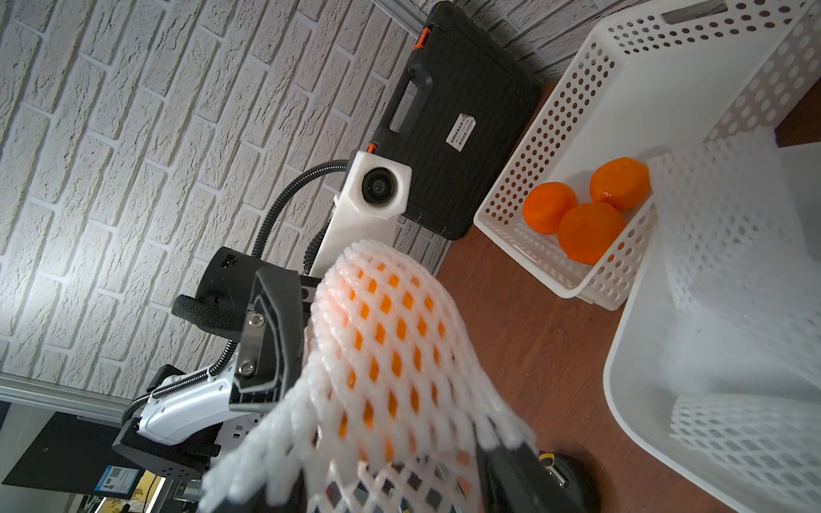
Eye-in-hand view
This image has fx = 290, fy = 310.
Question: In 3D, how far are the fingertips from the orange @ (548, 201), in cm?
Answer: 40.0cm.

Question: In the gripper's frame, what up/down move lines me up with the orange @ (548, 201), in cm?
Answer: Down 3.6cm.

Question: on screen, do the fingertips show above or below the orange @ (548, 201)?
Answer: Below.

